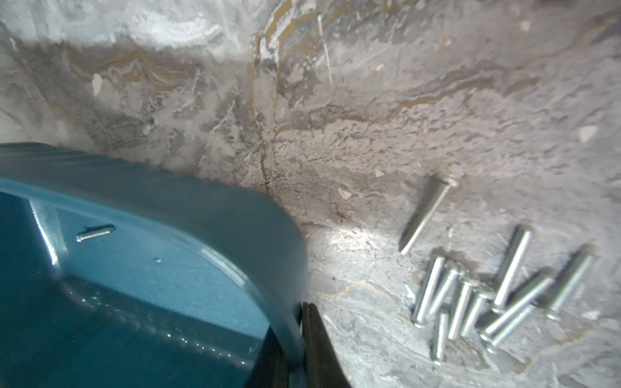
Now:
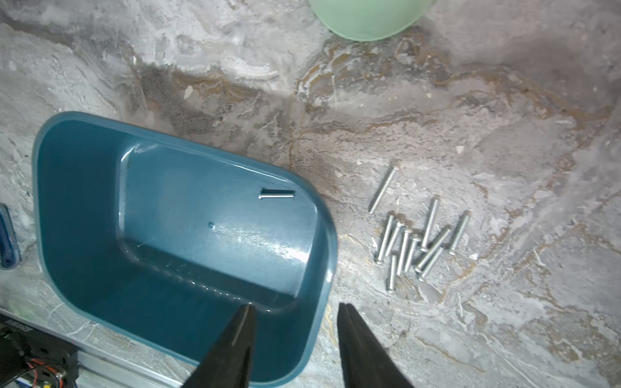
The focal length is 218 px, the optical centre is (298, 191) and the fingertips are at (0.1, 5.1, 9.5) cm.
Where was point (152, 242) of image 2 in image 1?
[99, 280]
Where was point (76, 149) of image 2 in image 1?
out of view
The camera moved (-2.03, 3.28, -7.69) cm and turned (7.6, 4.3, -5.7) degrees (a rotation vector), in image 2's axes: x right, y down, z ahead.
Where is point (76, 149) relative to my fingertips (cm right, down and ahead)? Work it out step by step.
In image 1: out of view, so can't triangulate
Depth ≈ 18.1 cm
Right of the camera ≈ -18.5 cm
Down from the camera ≈ -3.3 cm
Offset = (right, down, depth) - fingertips = (-18.5, -3.3, 18.1) - (0.1, 5.1, 9.5) = (-18.6, -8.4, 8.6) cm
Would the fingertips close on that exact spot? no
